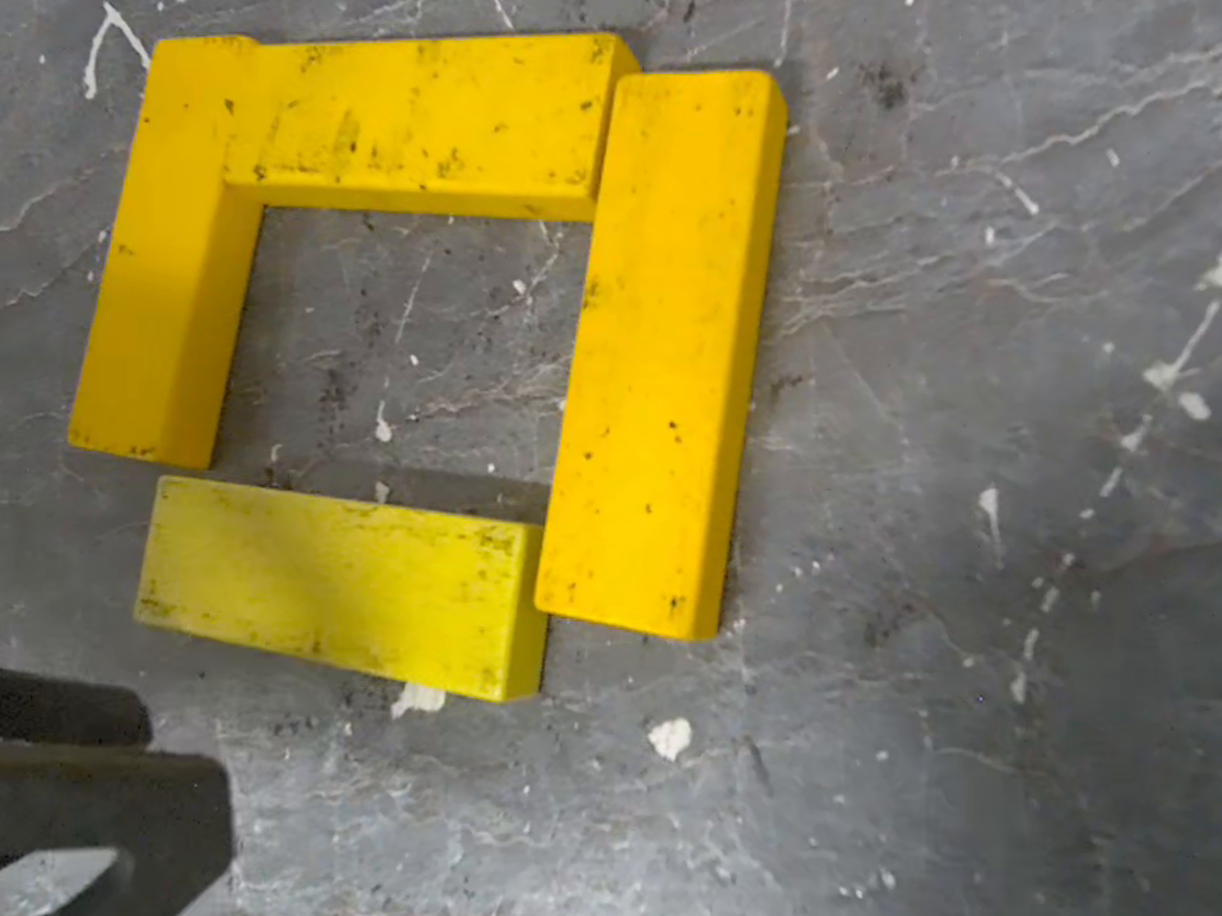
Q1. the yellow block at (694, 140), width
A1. Around 3.1 centimeters

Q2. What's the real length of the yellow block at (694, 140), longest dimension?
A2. Around 8.8 centimeters

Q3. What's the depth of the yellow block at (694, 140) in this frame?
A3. Around 15.9 centimeters

